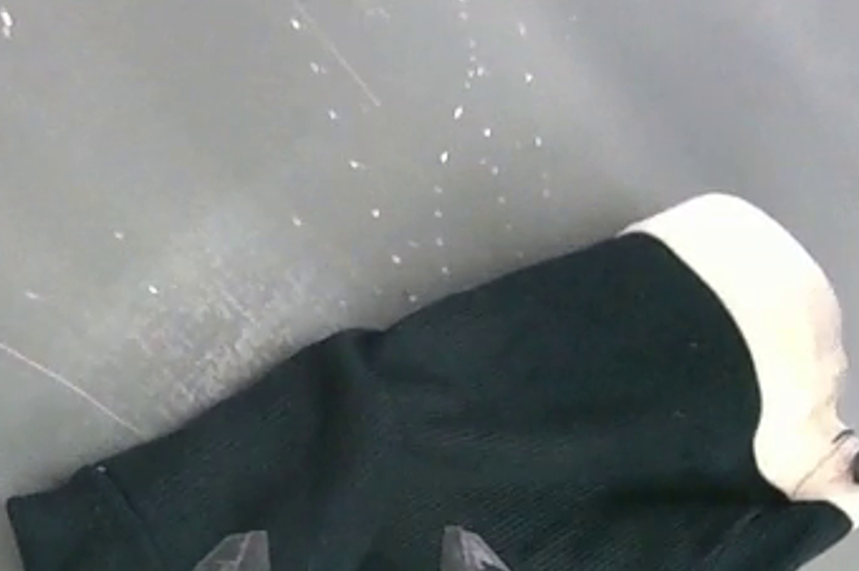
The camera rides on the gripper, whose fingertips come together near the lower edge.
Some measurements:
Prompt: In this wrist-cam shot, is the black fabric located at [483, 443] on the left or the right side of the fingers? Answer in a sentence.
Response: In the photo, the black fabric located at [483, 443] is found to the right of the gripper.

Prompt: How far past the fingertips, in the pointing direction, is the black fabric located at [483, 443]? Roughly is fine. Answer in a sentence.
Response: Ignoring sideways offset, the black fabric located at [483, 443] is ahead of the fingertips along the tool axis by 9 cm.

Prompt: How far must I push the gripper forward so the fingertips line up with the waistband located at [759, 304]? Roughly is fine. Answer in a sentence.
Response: To be level with the waistband located at [759, 304], the gripper must still advance 13 cm.

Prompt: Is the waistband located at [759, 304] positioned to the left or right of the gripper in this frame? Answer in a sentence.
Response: With the gripper as reference, the waistband located at [759, 304] sits to the right.

